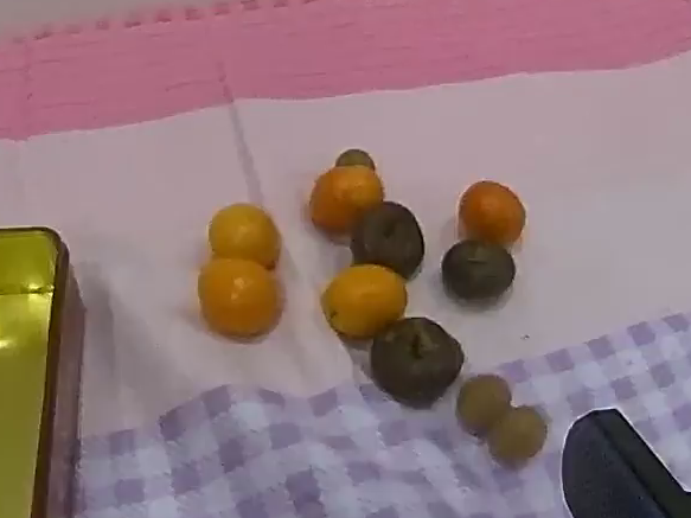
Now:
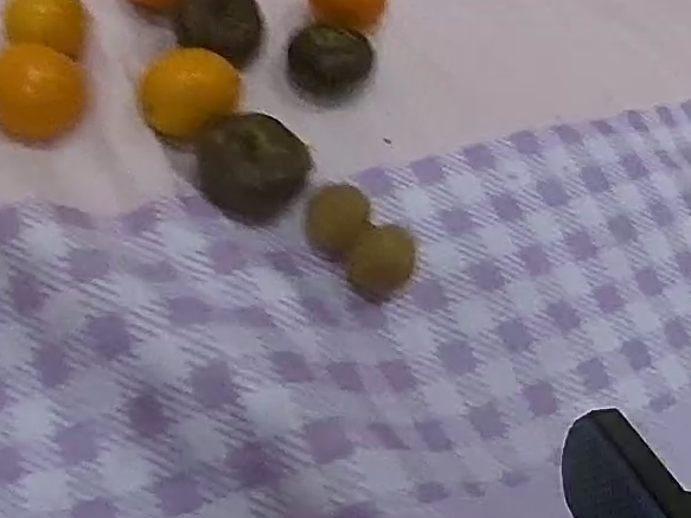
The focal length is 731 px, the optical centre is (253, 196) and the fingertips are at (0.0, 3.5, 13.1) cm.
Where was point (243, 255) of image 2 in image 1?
[408, 431]
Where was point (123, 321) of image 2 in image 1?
[314, 478]
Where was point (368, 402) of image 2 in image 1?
out of view
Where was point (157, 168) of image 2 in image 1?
[339, 361]
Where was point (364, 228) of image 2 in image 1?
[505, 409]
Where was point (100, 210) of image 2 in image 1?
[293, 393]
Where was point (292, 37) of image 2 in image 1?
[447, 251]
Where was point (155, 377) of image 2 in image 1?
out of view
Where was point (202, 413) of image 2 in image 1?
out of view
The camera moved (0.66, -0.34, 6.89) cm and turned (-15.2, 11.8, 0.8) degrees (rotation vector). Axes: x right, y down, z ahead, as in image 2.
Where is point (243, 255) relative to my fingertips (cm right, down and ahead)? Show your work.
Same point in image 1: (408, 431)
Lens distortion: too large to triangulate
Estimated depth: about 25.2 cm
Right of the camera = (x - centre x) * depth / focal length = (243 - 253) * 25.2 / 731 = -0.3 cm
Down from the camera = (y - centre y) * depth / focal length = (255 - 196) * 25.2 / 731 = 2.0 cm
Offset = (right, down, depth) - fingertips = (-0.3, 2.0, 25.2) - (0.0, 3.5, 13.1) = (-0.3, -1.5, 12.1) cm
Is that point where the fingertips would close? no
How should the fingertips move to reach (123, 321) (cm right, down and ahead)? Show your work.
Same point in image 1: (314, 478)
Lens distortion: too large to triangulate
Estimated depth: about 21.6 cm
Right of the camera = (x - centre x) * depth / focal length = (123 - 253) * 21.6 / 731 = -3.8 cm
Down from the camera = (y - centre y) * depth / focal length = (321 - 196) * 21.6 / 731 = 3.7 cm
Offset = (right, down, depth) - fingertips = (-3.8, 3.7, 21.6) - (0.0, 3.5, 13.1) = (-3.8, 0.2, 8.5) cm
Is that point where the fingertips would close? no
